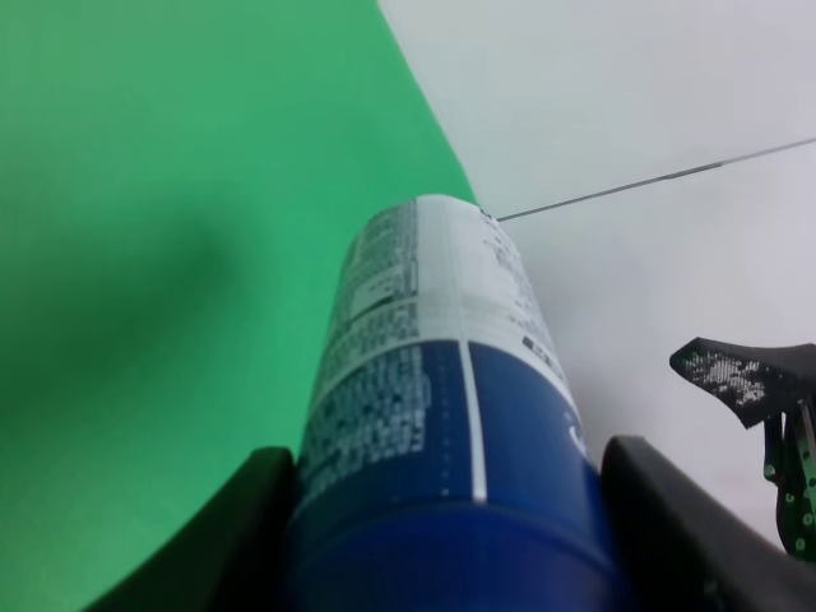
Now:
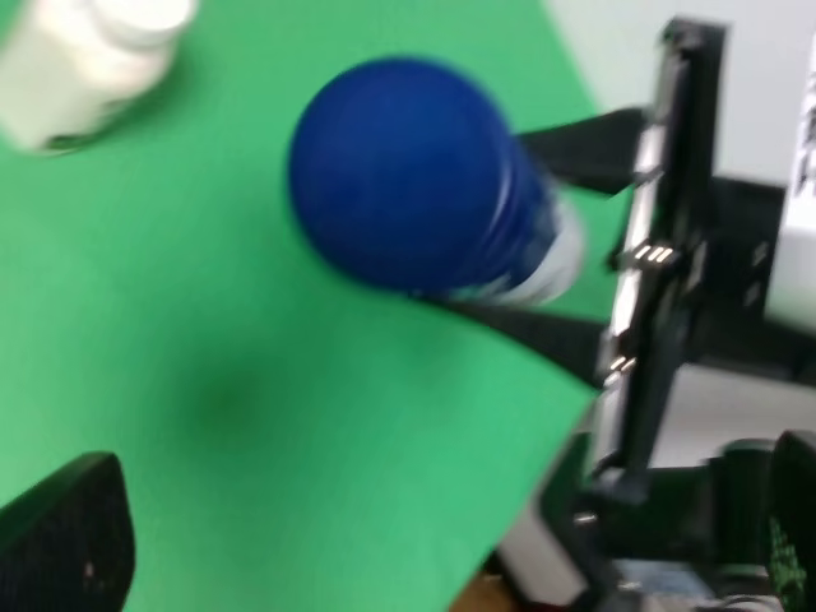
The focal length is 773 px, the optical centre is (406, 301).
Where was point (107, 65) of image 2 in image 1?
out of view
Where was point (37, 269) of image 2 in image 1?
out of view
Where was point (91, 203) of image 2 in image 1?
out of view
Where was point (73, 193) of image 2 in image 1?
out of view
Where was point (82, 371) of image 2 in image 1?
out of view
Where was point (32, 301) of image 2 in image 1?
out of view
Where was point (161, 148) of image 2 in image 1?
out of view
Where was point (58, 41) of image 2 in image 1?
out of view
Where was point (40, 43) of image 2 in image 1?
out of view
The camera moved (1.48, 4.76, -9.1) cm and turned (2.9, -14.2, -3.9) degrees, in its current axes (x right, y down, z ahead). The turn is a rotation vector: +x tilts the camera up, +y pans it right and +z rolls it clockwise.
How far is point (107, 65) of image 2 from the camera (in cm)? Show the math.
In image 1: out of view, so can't triangulate
Depth: about 31.6 cm
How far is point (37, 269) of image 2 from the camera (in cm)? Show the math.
In image 1: out of view, so can't triangulate
Depth: about 39.9 cm
